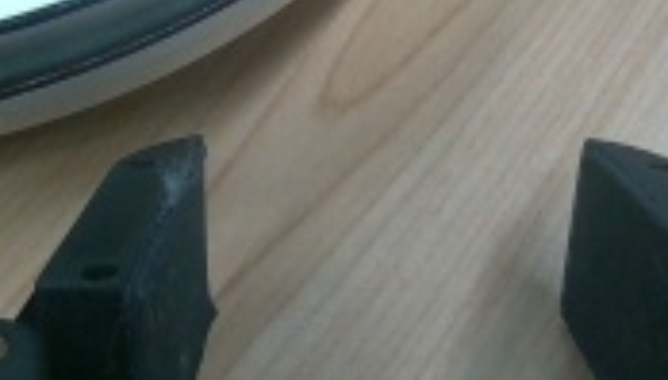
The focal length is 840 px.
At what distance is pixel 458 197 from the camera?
117 mm

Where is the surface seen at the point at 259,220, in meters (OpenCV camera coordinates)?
(-0.010, 0.004, 0.116)

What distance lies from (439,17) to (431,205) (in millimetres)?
34

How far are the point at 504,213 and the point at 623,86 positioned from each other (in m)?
0.029

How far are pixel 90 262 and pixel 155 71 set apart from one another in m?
0.034

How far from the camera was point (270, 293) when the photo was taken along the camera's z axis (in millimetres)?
111

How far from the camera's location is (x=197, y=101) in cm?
12.6

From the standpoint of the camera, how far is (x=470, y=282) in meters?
0.111

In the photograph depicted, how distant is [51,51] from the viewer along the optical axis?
8.8 centimetres

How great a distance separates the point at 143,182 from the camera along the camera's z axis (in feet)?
0.275

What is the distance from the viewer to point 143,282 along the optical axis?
70 millimetres

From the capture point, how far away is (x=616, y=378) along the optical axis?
87 mm

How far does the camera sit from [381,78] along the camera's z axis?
0.418ft

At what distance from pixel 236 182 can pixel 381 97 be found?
0.026 metres

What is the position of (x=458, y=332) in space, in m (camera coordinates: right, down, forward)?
(0.016, 0.018, 0.107)

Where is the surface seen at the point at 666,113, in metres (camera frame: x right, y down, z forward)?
(0.049, -0.011, 0.124)
